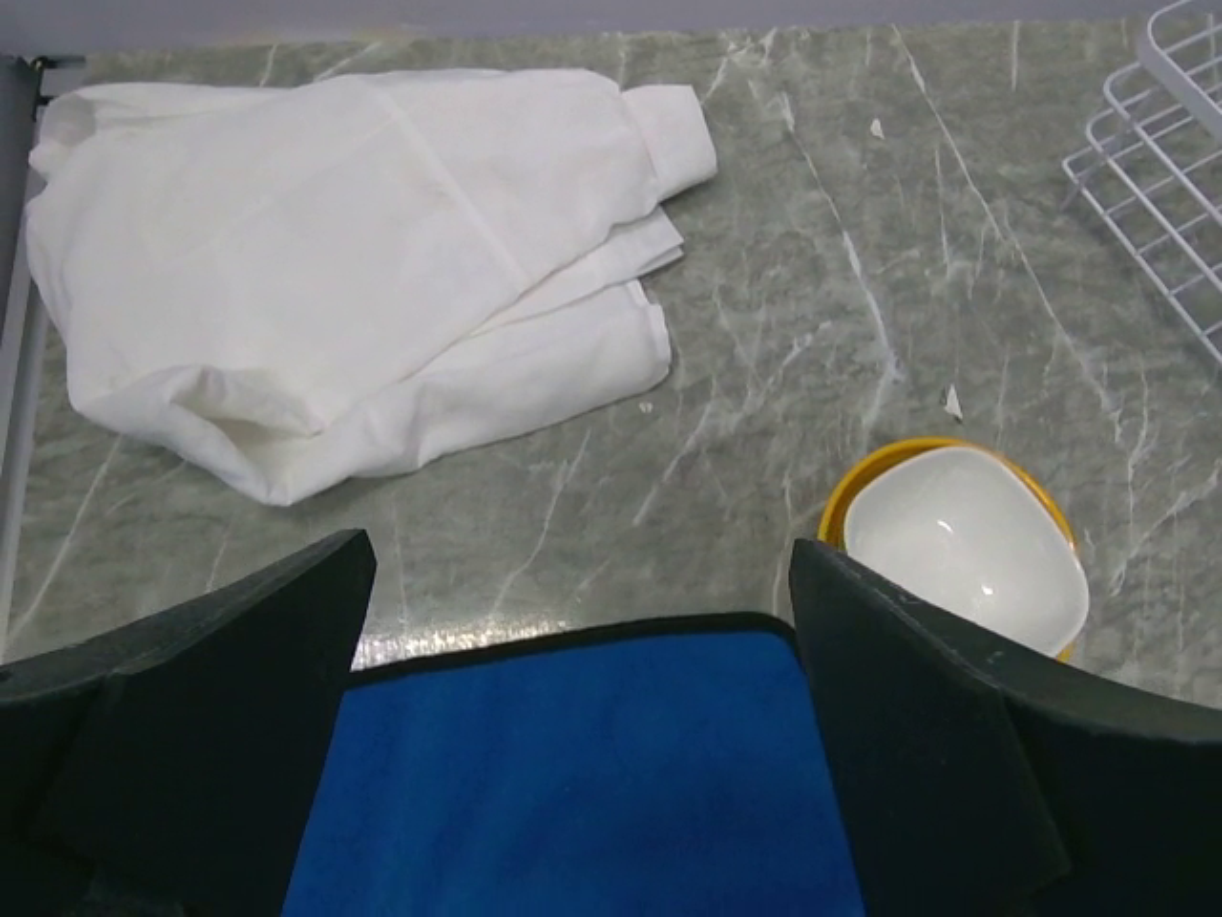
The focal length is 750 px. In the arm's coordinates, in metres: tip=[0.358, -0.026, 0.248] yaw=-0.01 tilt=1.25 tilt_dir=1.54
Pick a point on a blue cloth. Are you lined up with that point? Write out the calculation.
Blue cloth: at (642, 774)
Going straight down, the gripper lands at: (567, 668)
Error right in the picture ≈ 0.036 m
Error up in the picture ≈ -0.048 m
Picture right, in the arm's axes = (cos(yaw), sin(yaw)) = (cos(-0.01), sin(-0.01)) = (1.000, -0.010)
Picture up, in the arm's axes = (-sin(yaw), cos(yaw)) = (0.010, 1.000)
Move = error right × picture right + error up × picture up = 0.036 × (1.000, -0.010) + (-0.048) × (0.010, 1.000) = (0.036, -0.048) m
Goal = tip + move = (0.358, -0.026) + (0.036, -0.048) = (0.394, -0.074) m
Distance to move = √(0.036² + (-0.048)²) = 0.060 m
Lined up (within 0.02 m)? 0.060 ≥ 0.02, so no
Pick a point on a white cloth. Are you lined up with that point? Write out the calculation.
White cloth: at (319, 285)
Going straight down, the gripper lands at: (567, 668)
Error right in the picture ≈ -0.140 m
Error up in the picture ≈ 0.196 m
Picture right, in the arm's axes = (cos(yaw), sin(yaw)) = (cos(-0.01), sin(-0.01)) = (1.000, -0.010)
Picture up, in the arm's axes = (-sin(yaw), cos(yaw)) = (0.010, 1.000)
Move = error right × picture right + error up × picture up = -0.140 × (1.000, -0.010) + 0.196 × (0.010, 1.000) = (-0.138, 0.197) m
Goal = tip + move = (0.358, -0.026) + (-0.138, 0.197) = (0.220, 0.171) m
Distance to move = √((-0.138)² + 0.197²) = 0.241 m
Lined up (within 0.02 m)? 0.241 ≥ 0.02, so no
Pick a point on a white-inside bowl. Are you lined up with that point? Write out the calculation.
White-inside bowl: at (944, 524)
Going straight down, the gripper lands at: (567, 668)
Error right in the picture ≈ 0.187 m
Error up in the picture ≈ 0.070 m
Picture right, in the arm's axes = (cos(yaw), sin(yaw)) = (cos(-0.01), sin(-0.01)) = (1.000, -0.010)
Picture up, in the arm's axes = (-sin(yaw), cos(yaw)) = (0.010, 1.000)
Move = error right × picture right + error up × picture up = 0.187 × (1.000, -0.010) + 0.070 × (0.010, 1.000) = (0.188, 0.068) m
Goal = tip + move = (0.358, -0.026) + (0.188, 0.068) = (0.546, 0.042) m
Distance to move = √(0.188² + 0.068²) = 0.200 m
Lined up (within 0.02 m)? 0.200 ≥ 0.02, so no
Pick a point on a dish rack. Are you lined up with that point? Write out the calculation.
Dish rack: at (1173, 86)
Going straight down, the gripper lands at: (567, 668)
Error right in the picture ≈ 0.290 m
Error up in the picture ≈ 0.271 m
Picture right, in the arm's axes = (cos(yaw), sin(yaw)) = (cos(-0.01), sin(-0.01)) = (1.000, -0.010)
Picture up, in the arm's axes = (-sin(yaw), cos(yaw)) = (0.010, 1.000)
Move = error right × picture right + error up × picture up = 0.290 × (1.000, -0.010) + 0.271 × (0.010, 1.000) = (0.293, 0.268) m
Goal = tip + move = (0.358, -0.026) + (0.293, 0.268) = (0.651, 0.242) m
Distance to move = √(0.293² + 0.268²) = 0.397 m
Lined up (within 0.02 m)? 0.397 ≥ 0.02, so no
